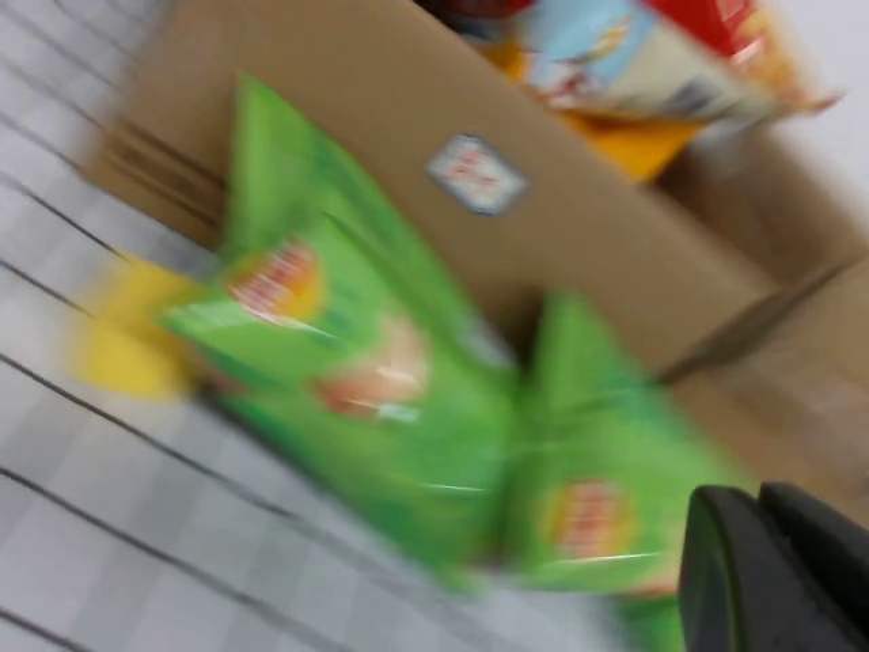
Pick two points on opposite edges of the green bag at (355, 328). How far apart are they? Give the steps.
True span ≈ 10.6 cm
Opposite edges: (264, 436), (425, 248)
Apparent span = sqrt((425 - 264)^2 + (436 - 248)^2) = 248 px
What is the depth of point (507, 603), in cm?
37.9
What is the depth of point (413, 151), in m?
0.35
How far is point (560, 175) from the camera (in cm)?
36.0
